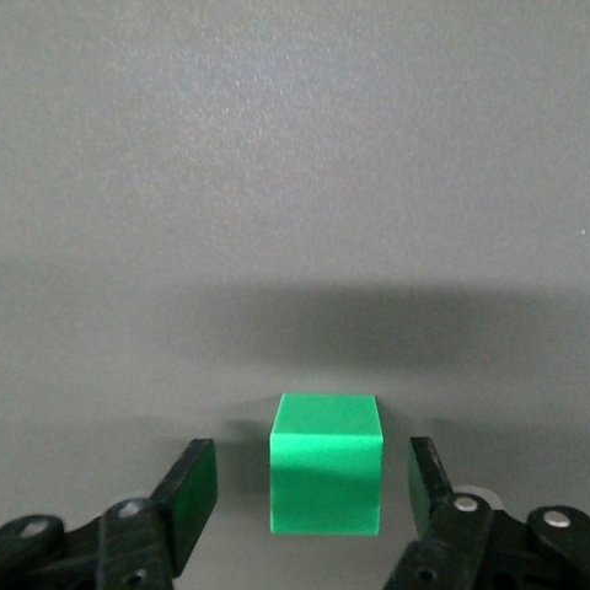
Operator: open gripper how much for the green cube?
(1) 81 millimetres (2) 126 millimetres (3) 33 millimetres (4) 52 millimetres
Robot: (3)
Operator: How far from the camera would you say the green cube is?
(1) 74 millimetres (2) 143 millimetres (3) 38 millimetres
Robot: (2)
